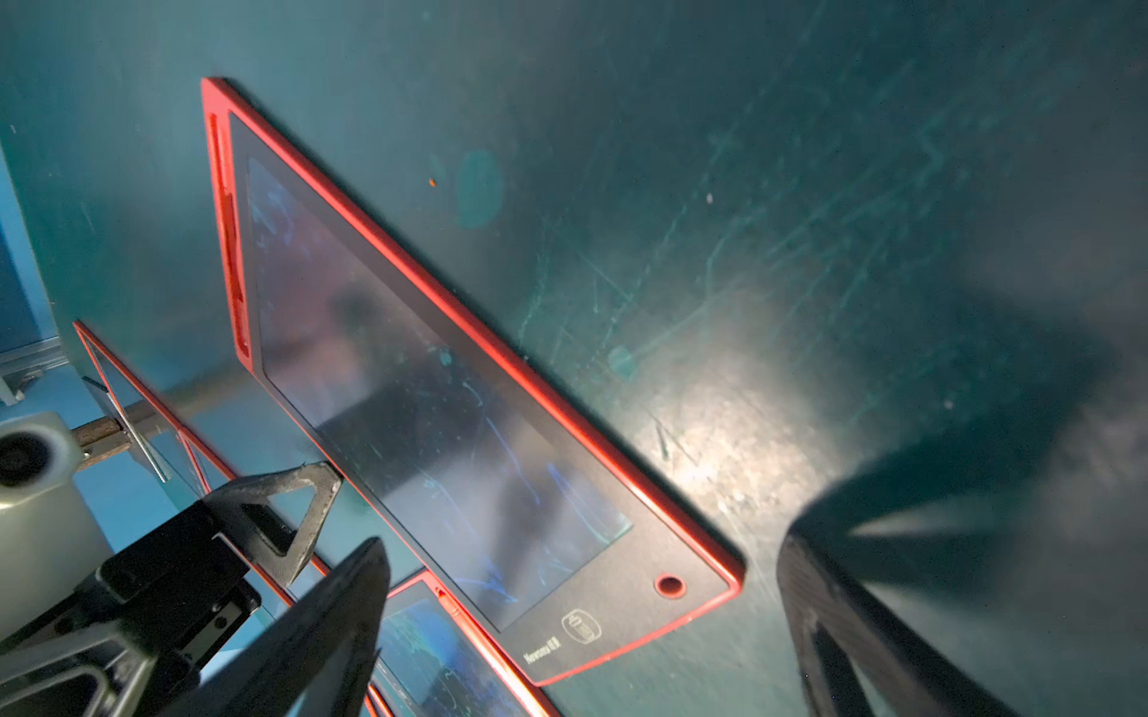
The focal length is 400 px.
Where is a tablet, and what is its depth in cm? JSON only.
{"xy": [564, 551], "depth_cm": 13.9}
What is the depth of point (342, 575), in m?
0.082
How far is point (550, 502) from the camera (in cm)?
13.2
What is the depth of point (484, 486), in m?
0.150
